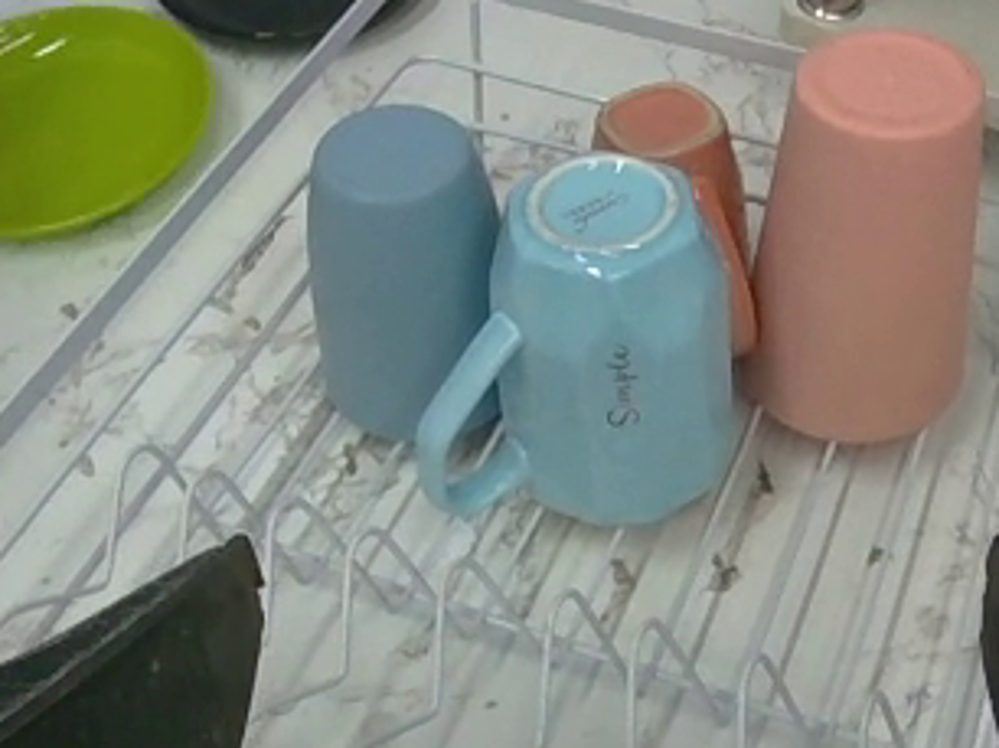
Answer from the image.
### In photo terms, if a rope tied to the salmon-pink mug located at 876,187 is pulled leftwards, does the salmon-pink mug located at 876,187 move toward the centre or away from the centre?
Toward the centre

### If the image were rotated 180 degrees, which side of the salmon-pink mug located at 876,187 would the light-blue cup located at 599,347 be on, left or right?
Right

